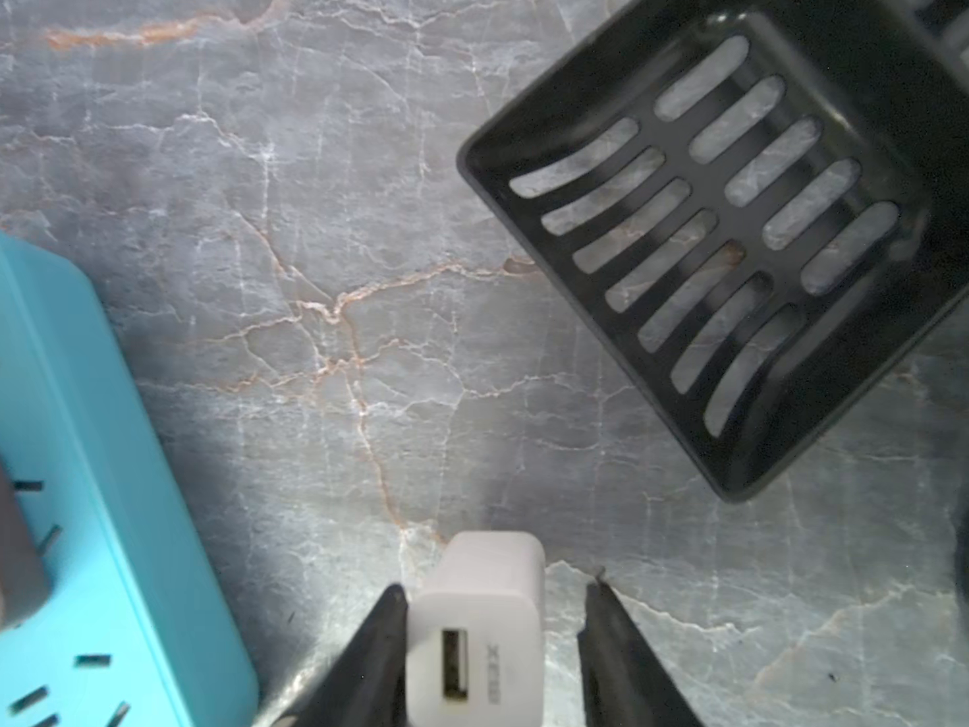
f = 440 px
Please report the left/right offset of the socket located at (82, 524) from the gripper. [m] The arm's lateral step to align the jaws with the socket located at (82, 524) is 0.097 meters to the left.
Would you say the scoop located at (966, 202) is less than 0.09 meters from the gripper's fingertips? nope
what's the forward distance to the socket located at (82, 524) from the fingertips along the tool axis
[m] Depth-wise, along the approach, the socket located at (82, 524) lies in front of the fingers by 0.014 meters.
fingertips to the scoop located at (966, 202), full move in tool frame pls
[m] The TCP reaches the scoop located at (966, 202) after a tool-frame translation of 0.122 meters to the right, 0.072 meters up and 0.058 meters forward.
